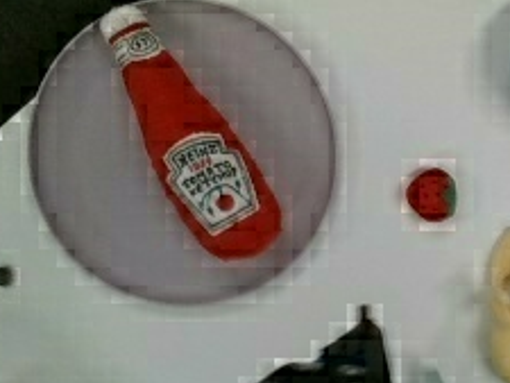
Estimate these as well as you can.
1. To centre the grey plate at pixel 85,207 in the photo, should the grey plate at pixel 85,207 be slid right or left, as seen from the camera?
right
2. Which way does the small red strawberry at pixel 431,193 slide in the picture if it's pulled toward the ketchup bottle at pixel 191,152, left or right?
left
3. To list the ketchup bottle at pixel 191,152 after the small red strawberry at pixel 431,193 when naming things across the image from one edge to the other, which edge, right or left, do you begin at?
right
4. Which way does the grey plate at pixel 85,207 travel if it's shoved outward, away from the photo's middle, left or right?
left
